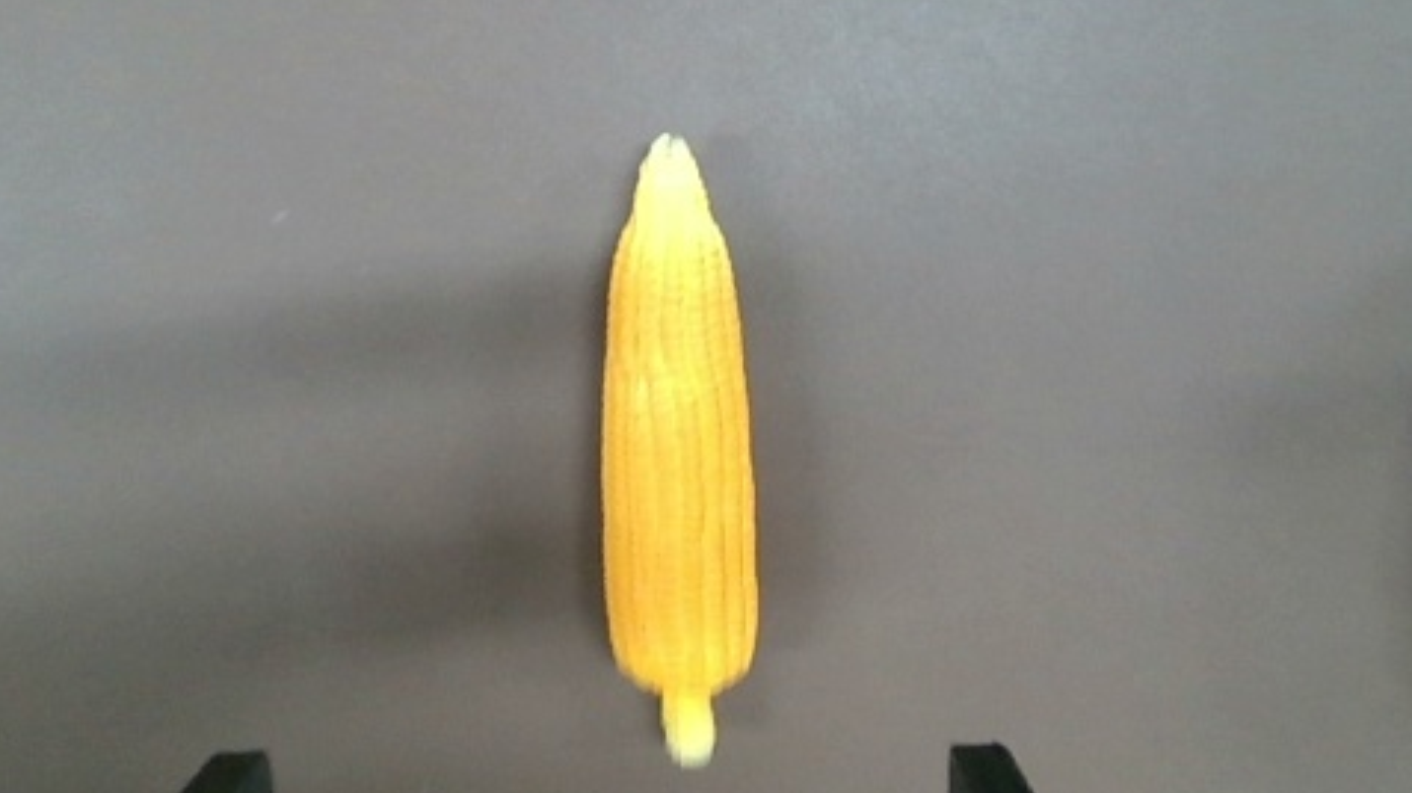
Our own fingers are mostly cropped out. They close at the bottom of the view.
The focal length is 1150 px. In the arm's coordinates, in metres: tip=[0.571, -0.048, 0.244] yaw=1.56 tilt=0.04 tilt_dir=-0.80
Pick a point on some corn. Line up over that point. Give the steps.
Corn: at (679, 486)
Spot straight below the gripper: (669, 444)
Gap right in the image ≈ 0.003 m
Gap up in the image ≈ -0.013 m
Image right, in the arm's axes = (cos(yaw), sin(yaw)) = (cos(1.56), sin(1.56)) = (0.011, 1.000)
Image up, in the arm's axes = (-sin(yaw), cos(yaw)) = (-1.000, 0.011)
Move = gap right × image right + gap up × image up = 0.003 × (0.011, 1.000) + (-0.013) × (-1.000, 0.011) = (0.013, 0.003) m
New position = tip + move = (0.571, -0.048) + (0.013, 0.003) = (0.584, -0.045) m
Distance to move = √(0.013² + 0.003²) = 0.013 m
Already lined up (within 0.02 m)? 0.013 < 0.02, so yes
